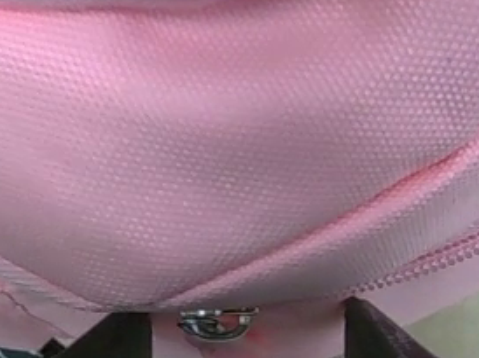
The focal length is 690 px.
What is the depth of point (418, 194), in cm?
9.2
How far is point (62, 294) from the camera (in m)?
0.109
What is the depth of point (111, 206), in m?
0.091
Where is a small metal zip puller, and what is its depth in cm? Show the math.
Position in the image: (219, 322)
Edge pixels: (179, 327), (250, 325)
Size in pixels = √((250 − 179)² + (327 − 325)²) = 71 px
Real size ≈ 1.4 cm
Depth = focal length × real size ÷ size in pixels = 690 × 1.4 ÷ 71 = 13.6 cm
